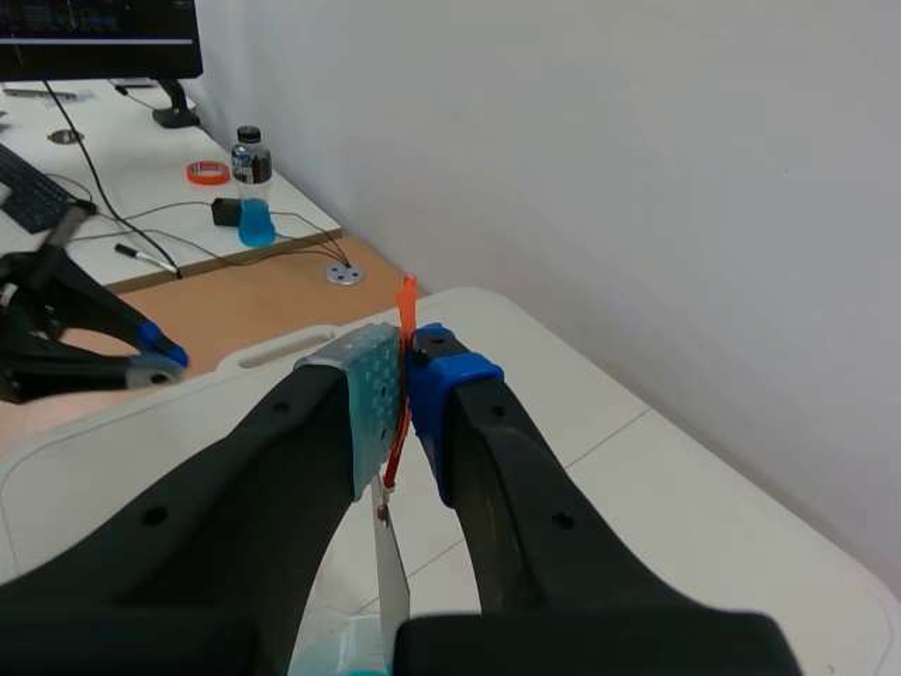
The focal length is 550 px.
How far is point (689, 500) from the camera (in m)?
0.507
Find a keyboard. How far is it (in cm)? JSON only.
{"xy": [35, 203], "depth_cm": 104.0}
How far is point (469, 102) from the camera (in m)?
0.811
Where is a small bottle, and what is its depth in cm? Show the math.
Position in the image: (251, 158)
Opposite edges: (249, 126), (256, 246)
Size in the image = √((256 − 249)² + (246 − 126)²) = 120 px
True size ≈ 22.6 cm
Depth = focal length × true size / size in the image = 550 × 22.6 / 120 = 103.6 cm
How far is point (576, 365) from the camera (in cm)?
62.8
